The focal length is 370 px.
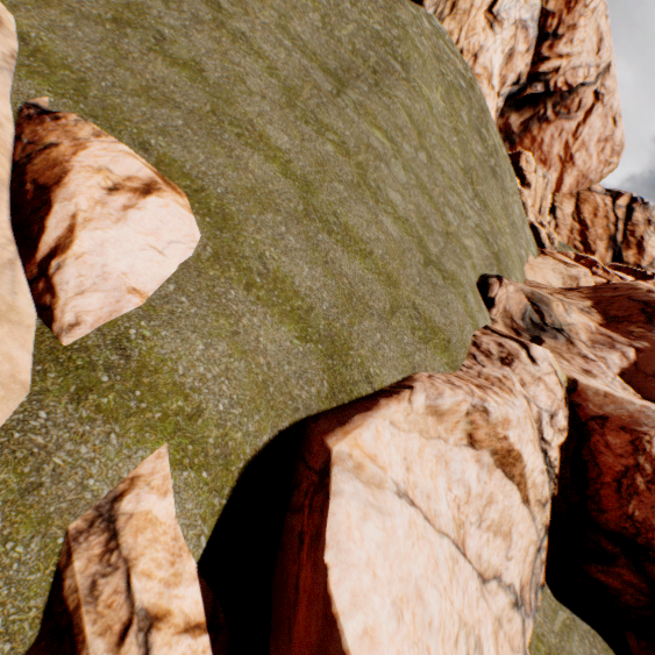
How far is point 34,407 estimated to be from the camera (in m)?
3.99

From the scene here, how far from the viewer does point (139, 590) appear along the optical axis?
3437mm

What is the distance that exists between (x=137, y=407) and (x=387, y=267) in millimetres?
6911

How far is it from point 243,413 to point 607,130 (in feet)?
203

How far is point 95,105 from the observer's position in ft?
23.5

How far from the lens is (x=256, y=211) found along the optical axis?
778cm

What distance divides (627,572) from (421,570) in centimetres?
861

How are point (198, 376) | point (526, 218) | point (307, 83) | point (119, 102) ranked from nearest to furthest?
point (198, 376), point (119, 102), point (307, 83), point (526, 218)

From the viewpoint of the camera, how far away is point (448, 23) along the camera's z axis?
27610 mm

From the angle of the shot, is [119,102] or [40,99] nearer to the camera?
[40,99]

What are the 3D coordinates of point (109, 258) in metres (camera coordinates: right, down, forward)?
(-2.94, -0.92, 5.20)

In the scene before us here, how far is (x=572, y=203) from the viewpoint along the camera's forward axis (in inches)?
1965

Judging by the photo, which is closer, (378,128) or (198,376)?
(198,376)

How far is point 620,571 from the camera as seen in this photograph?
944 cm

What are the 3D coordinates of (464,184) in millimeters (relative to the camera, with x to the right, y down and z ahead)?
(6560, -6784, 17711)

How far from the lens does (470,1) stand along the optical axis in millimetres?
27251

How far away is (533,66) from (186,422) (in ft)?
165

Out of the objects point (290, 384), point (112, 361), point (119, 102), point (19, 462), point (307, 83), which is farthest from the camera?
point (307, 83)

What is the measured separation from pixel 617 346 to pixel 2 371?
1704 cm

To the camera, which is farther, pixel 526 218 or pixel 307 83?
pixel 526 218

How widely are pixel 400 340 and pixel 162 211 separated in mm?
5400

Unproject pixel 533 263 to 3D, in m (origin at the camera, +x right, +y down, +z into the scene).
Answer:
(13.57, -4.18, 24.11)

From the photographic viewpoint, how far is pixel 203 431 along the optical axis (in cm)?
490
